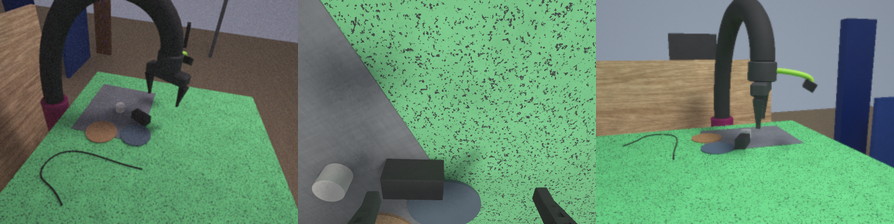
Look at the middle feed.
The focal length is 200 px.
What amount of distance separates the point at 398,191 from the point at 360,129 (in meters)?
0.072

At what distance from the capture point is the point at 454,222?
279 mm

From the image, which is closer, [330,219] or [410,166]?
[410,166]

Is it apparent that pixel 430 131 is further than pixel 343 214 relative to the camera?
No

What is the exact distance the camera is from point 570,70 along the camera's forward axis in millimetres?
179

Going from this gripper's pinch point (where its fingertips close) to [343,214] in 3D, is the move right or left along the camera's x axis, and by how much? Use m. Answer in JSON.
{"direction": "left", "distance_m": 0.145}

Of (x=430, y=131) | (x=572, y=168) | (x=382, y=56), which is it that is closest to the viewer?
(x=382, y=56)

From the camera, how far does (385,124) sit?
0.655 ft

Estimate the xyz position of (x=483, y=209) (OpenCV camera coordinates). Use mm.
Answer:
(49, 133, 276)

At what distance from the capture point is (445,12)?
0.153m

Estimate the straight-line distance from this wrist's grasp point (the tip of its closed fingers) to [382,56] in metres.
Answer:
0.122

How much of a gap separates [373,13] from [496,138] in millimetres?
161

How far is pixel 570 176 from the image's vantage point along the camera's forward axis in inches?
9.74

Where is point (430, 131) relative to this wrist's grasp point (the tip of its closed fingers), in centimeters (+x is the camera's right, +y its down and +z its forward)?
(-2.4, -3.4, 7.4)

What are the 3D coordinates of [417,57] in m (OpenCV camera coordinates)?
(-0.024, -0.045, 0.170)

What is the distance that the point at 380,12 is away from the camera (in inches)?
5.99

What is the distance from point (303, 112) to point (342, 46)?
8.0 centimetres

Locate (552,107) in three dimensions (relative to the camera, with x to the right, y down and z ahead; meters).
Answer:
(0.103, -0.005, 0.197)

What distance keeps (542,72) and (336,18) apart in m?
0.173

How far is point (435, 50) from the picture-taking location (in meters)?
0.167

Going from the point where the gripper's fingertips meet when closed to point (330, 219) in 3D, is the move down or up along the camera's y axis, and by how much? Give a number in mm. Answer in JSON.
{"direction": "down", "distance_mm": 90}

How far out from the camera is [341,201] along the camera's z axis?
0.844 feet

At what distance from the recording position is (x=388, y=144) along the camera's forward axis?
21.2cm

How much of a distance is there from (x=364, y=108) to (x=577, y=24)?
0.638 feet

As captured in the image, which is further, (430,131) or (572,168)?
(572,168)

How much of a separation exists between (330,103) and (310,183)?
0.120m

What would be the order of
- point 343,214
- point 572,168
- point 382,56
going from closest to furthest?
point 382,56 < point 572,168 < point 343,214
